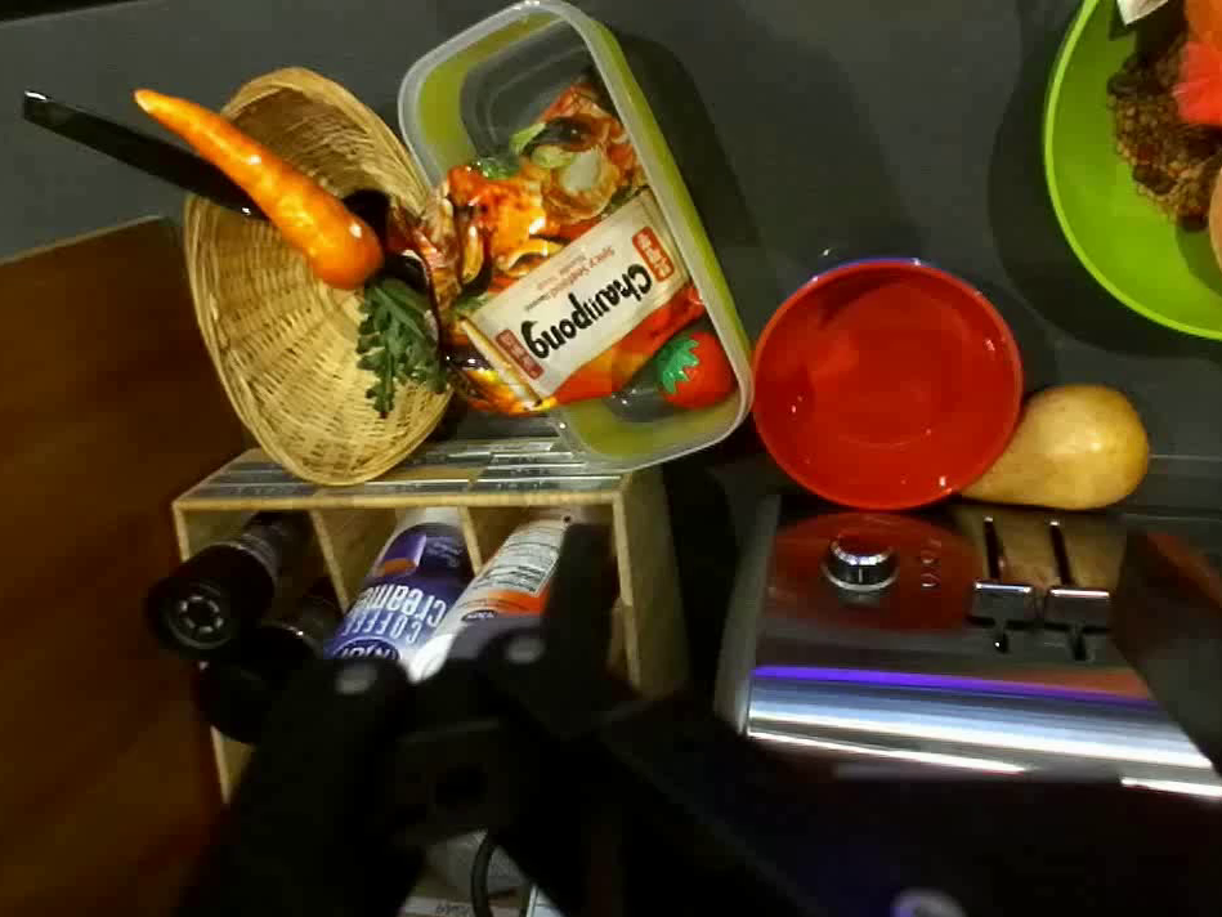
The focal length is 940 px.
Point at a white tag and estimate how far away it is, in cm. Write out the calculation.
Location: (617, 274)
Opposite edges: (504, 359), (673, 239)
Size in pixels = √((673 - 504)² + (359 - 239)²) = 207 px
Real size ≈ 11.1 cm
Distance from the camera = focal length × real size / size in pixels = 940 × 11.1 / 207 = 50.4 cm
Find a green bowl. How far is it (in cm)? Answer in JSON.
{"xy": [1149, 259], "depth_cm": 45.6}
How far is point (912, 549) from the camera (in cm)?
49.8
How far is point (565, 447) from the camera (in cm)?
57.2
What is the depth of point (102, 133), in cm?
48.3
